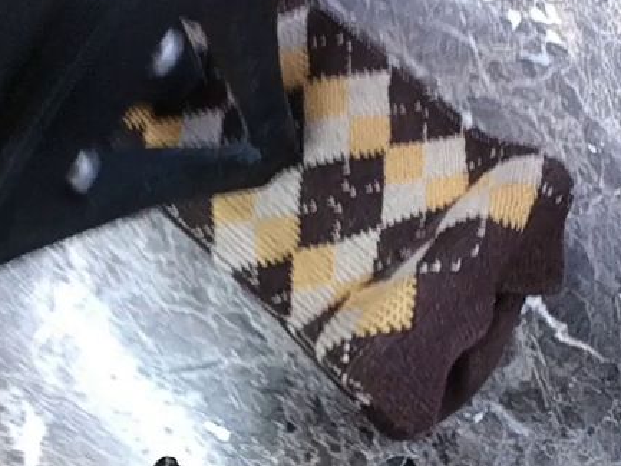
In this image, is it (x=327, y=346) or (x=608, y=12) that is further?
(x=608, y=12)

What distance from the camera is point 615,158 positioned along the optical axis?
149mm

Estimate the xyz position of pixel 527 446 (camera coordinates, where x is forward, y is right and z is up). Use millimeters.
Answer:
(135, 70, -66)

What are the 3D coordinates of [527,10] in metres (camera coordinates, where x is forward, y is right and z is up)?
(0.157, 0.080, 0.082)

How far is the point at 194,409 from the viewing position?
13.7 cm

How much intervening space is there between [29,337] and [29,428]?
0.101ft

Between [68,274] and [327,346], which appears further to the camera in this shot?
[68,274]

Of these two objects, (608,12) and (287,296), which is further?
(608,12)

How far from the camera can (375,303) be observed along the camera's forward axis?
102 mm

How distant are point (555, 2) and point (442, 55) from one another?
0.057 metres

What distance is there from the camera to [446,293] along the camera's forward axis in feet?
0.331

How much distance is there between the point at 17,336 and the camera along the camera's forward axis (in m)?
0.139

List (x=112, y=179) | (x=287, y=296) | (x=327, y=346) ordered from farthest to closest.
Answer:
(x=287, y=296), (x=327, y=346), (x=112, y=179)

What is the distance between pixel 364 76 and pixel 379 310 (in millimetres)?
70

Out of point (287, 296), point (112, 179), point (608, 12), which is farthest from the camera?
point (608, 12)

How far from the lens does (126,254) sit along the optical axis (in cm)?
14.3

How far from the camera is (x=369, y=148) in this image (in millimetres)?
137

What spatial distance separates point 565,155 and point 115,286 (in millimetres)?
151

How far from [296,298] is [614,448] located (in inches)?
4.77

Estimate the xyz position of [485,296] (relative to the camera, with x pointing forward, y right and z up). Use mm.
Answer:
(106, 40, -14)

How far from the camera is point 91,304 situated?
141mm

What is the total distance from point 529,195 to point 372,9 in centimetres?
8.7

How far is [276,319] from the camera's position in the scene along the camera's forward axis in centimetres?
13.4
